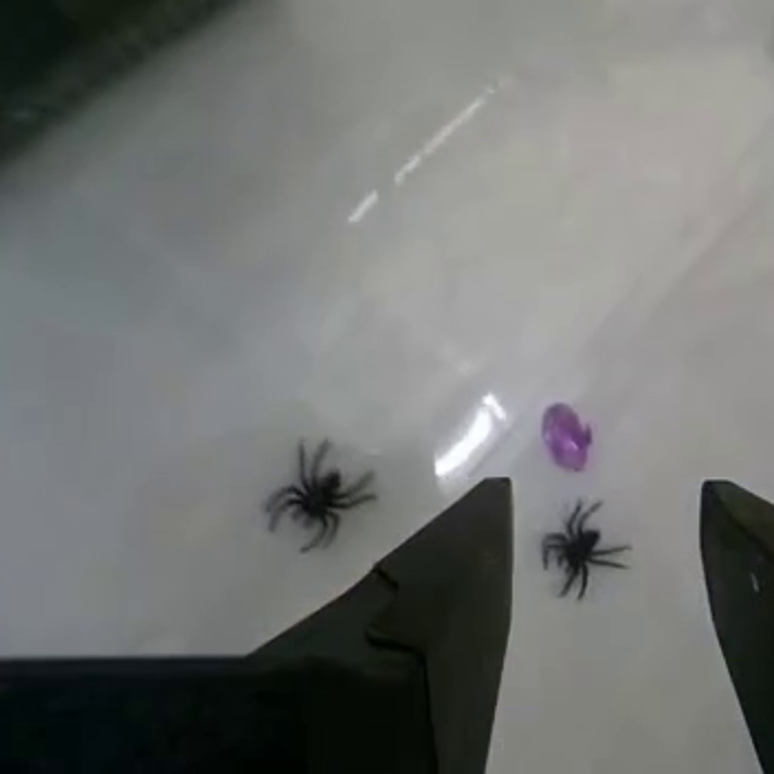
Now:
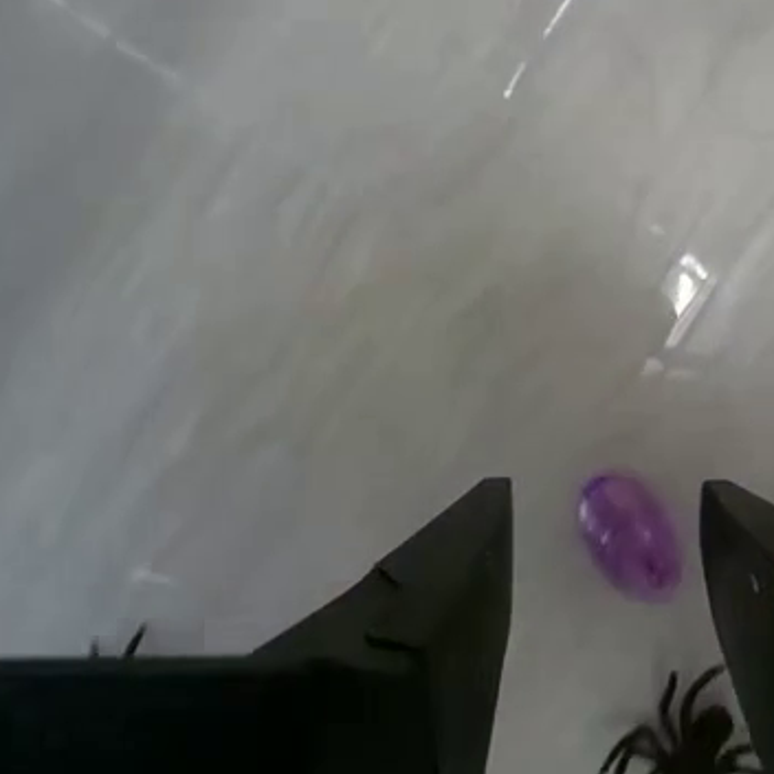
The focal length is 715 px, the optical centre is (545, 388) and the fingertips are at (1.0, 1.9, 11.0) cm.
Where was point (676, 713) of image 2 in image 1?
[575, 526]
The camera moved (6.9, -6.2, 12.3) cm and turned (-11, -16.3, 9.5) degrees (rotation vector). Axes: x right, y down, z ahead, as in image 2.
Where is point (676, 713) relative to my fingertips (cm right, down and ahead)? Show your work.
Same point in image 1: (575, 526)
Lens distortion: small
Without the rotation = (575, 526) rotated by (11, 16.3, -9.5) degrees = (796, 366)
Disparity in y = 366 - 713 = -347 px
Pixels from centre = 366 - 388 = -22 px
Depth = (focal length × move down - pixels from centre × move ahead) / disparity = (715 × (-6.2) - (-22) × 12.3) / (-347) = (-4433 - (-270.6)) / (-347) = -4162.4 / (-347) = 12.0 cm
Right of the camera = (x - centre x) × depth / focal length = (676 - 545) × 12.0 / 715 = 2.2 cm
Down from the camera = (y - centre y) × depth / focal length = (713 - 388) × 12.0 / 715 = 5.5 cm
Offset = (right, down, depth) - fingertips = (2.2, 5.5, 12.0) - (1.0, 1.9, 11.0) = (1.2, 3.6, 1.0) cm
Between the fingers? no
